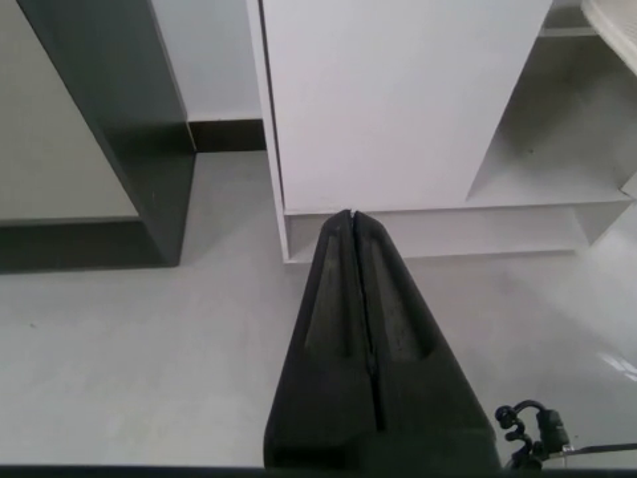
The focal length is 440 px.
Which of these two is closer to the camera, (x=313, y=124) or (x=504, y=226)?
(x=313, y=124)

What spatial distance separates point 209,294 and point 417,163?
0.999ft

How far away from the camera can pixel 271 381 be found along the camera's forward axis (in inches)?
19.66

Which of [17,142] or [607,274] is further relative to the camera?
[607,274]

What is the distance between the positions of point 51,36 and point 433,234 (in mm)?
458

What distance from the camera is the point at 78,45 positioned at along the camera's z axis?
34.5cm

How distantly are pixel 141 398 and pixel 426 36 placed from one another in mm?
464

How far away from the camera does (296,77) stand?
33.9 cm

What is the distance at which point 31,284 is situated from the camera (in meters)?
0.561

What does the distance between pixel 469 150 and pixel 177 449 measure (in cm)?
43.1

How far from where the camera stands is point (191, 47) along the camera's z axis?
0.555m

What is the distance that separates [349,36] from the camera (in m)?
0.314

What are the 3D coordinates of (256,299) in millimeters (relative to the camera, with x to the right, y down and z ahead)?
(-78, 77, 552)

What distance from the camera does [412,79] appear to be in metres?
0.347

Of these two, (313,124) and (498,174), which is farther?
(498,174)

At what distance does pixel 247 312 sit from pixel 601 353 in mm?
432

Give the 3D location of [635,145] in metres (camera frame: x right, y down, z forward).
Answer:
(0.347, -0.103, 0.473)

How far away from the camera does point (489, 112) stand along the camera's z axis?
37.9cm

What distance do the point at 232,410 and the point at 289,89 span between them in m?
0.347

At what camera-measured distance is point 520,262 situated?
22.97 inches

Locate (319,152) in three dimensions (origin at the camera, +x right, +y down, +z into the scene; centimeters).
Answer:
(0.1, -8.1, 40.6)
